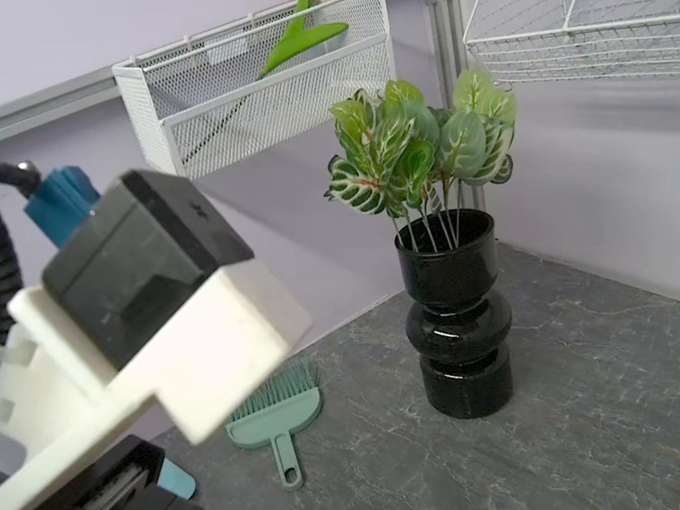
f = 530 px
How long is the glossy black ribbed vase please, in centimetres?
19.3
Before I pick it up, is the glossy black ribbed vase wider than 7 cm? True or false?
True.
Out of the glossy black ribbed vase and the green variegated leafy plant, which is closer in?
green variegated leafy plant
